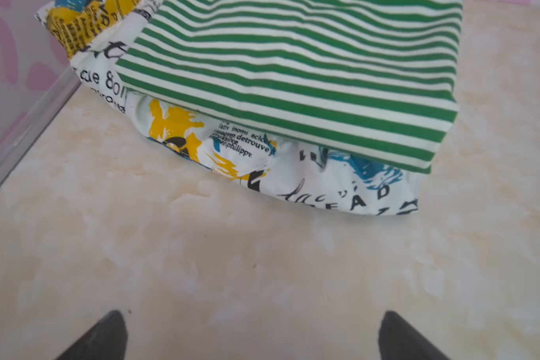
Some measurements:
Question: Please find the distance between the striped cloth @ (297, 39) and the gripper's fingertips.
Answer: 16.0 cm

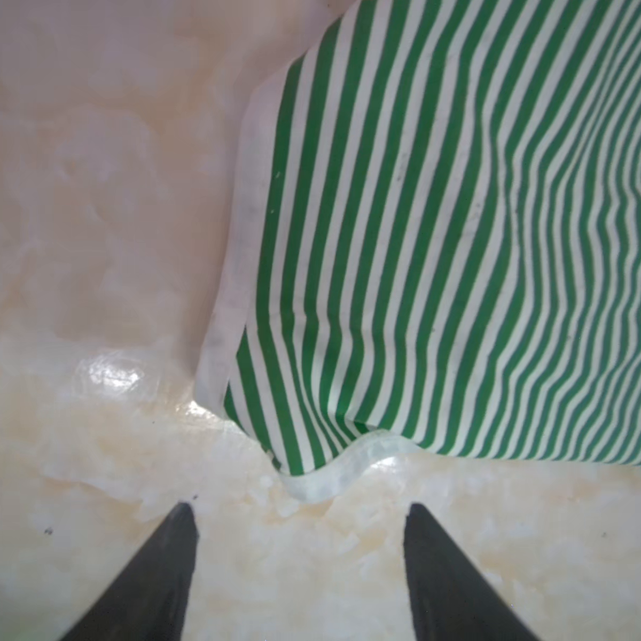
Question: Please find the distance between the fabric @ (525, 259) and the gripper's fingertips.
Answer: 13.6 cm

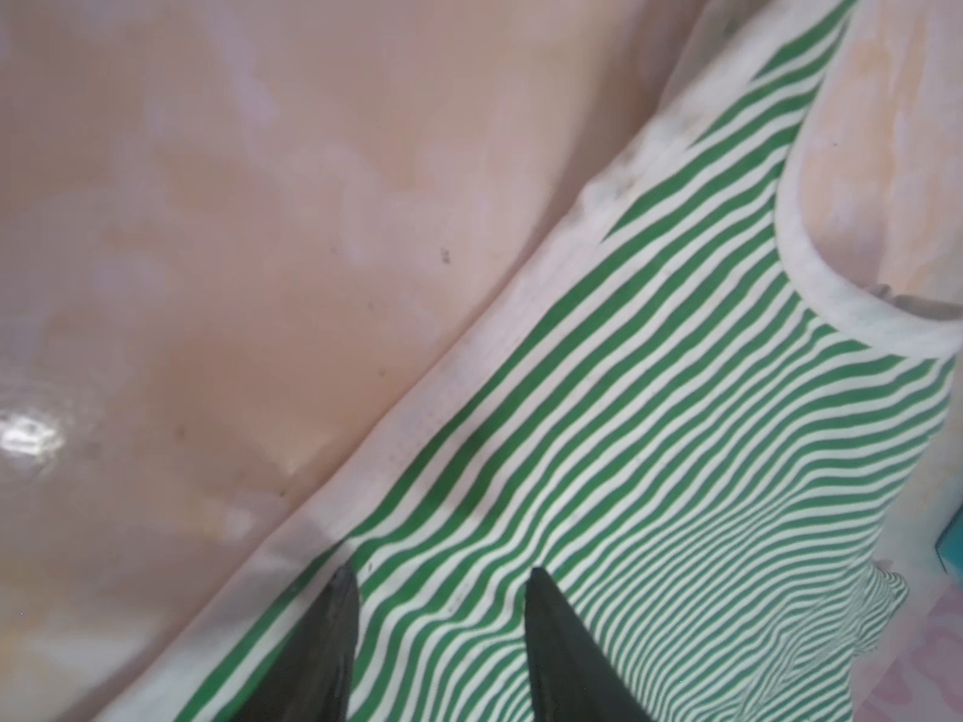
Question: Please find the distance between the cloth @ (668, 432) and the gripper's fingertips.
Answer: 8.4 cm

